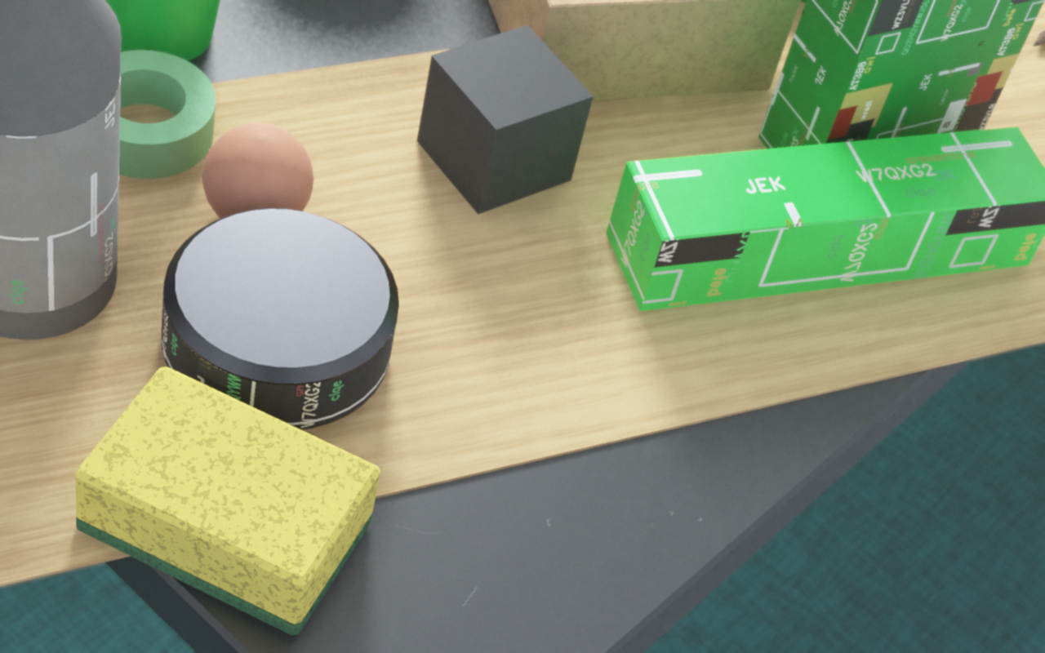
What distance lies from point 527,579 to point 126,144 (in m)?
0.237

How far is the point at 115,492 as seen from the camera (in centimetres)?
62.5

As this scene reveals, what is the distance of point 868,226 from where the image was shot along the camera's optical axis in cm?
76.2

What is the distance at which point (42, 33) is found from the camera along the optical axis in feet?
1.994

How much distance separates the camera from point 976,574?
1838 millimetres

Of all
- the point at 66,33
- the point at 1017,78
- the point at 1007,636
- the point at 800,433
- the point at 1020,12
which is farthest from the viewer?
the point at 1007,636

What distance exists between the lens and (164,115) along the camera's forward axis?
78.9 cm

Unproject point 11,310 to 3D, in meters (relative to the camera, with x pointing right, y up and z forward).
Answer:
(-0.183, 0.006, 0.687)

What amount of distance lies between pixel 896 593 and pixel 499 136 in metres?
1.163

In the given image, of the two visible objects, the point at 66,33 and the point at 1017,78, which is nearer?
the point at 66,33

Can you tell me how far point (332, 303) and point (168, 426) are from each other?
0.080 metres

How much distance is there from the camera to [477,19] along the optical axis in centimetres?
86.6

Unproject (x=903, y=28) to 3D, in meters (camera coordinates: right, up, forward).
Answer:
(0.151, 0.118, 0.762)

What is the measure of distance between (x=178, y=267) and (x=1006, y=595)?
1310mm

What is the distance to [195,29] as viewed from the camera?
31.58 inches

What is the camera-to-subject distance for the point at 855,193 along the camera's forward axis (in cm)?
76.5

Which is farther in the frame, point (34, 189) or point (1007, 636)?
point (1007, 636)
